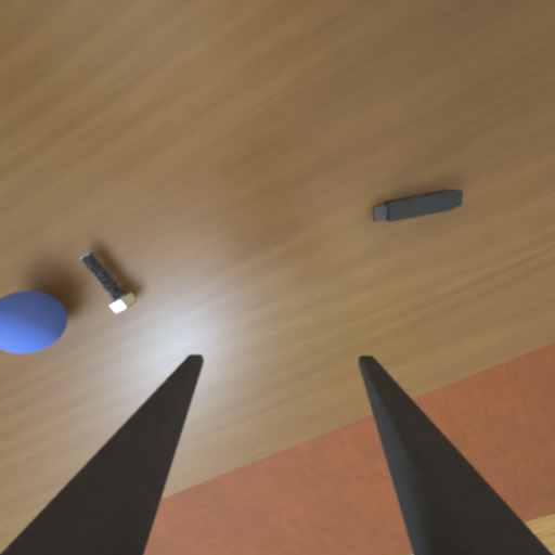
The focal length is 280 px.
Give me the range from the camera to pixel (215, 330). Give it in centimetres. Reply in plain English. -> Estimated at 17.5 centimetres.
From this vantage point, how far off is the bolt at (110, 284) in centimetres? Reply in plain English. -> Around 15.4 centimetres.
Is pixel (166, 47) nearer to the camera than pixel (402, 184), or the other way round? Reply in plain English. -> It looks like pixel (166, 47) is nearer.
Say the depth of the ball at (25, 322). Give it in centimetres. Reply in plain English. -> Roughly 13.9 centimetres from the viewpoint.
